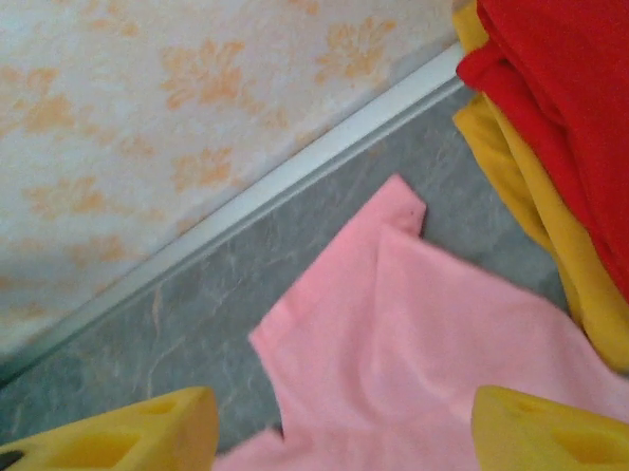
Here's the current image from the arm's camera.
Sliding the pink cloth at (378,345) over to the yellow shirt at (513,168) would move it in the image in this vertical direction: up.
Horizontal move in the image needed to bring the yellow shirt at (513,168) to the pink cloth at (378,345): left.
